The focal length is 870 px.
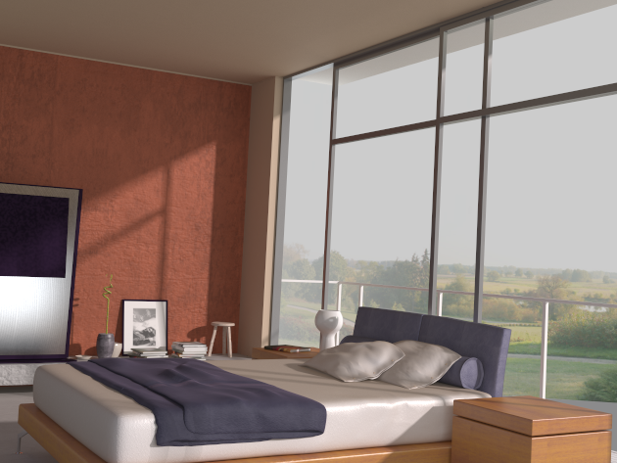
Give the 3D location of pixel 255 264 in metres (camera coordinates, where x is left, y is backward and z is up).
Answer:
(0.55, -9.05, -0.34)

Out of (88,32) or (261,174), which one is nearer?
(88,32)

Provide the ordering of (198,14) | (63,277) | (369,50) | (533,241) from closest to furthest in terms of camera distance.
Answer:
(198,14) < (369,50) < (63,277) < (533,241)

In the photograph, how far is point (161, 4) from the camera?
6580mm

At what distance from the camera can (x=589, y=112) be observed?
24.6 meters

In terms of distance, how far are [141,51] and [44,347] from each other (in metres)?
2.83

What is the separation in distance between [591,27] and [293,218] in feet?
34.0

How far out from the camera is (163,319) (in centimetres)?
888

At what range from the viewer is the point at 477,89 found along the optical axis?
25240mm

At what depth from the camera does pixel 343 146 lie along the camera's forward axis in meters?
25.9

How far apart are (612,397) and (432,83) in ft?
34.2

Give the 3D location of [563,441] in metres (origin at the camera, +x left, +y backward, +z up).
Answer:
(-1.27, -4.29, -1.05)

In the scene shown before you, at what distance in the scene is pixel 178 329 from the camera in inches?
355

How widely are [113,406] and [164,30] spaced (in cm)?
407

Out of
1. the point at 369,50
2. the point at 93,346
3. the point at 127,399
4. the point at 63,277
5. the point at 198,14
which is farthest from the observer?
the point at 93,346

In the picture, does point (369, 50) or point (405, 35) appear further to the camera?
point (369, 50)

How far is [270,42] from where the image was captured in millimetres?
7532

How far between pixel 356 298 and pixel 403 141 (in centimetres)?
485

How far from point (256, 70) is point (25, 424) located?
450cm

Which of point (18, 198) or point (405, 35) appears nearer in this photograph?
point (405, 35)

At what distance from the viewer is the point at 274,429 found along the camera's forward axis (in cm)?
429

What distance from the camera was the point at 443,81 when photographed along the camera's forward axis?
21.5ft

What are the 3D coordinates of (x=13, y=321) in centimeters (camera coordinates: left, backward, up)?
(258, -781, -79)
